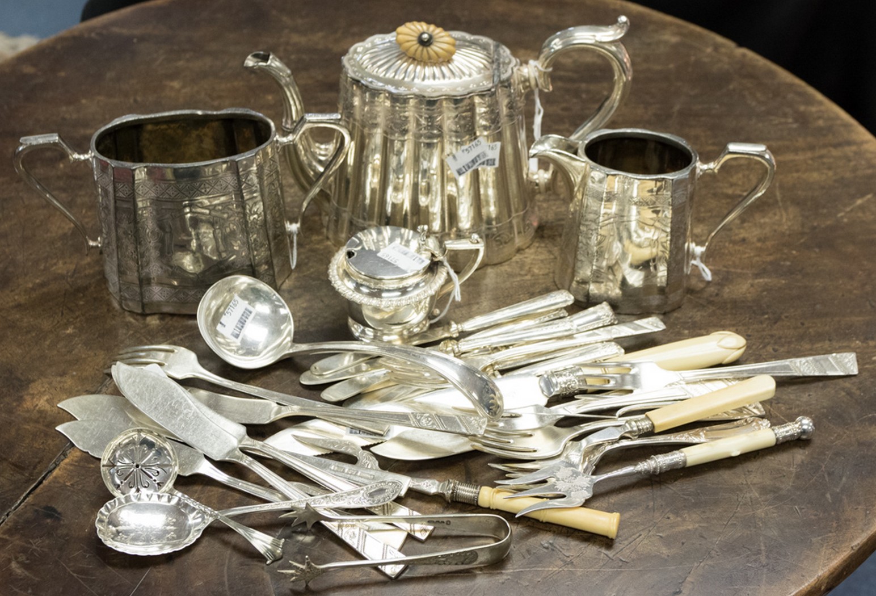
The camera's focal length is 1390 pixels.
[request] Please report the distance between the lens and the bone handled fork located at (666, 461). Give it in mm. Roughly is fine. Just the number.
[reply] 701
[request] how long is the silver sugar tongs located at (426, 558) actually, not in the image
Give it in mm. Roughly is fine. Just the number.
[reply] 108
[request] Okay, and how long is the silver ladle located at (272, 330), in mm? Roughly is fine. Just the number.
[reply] 176
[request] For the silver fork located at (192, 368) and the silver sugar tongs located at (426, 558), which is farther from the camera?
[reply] silver fork
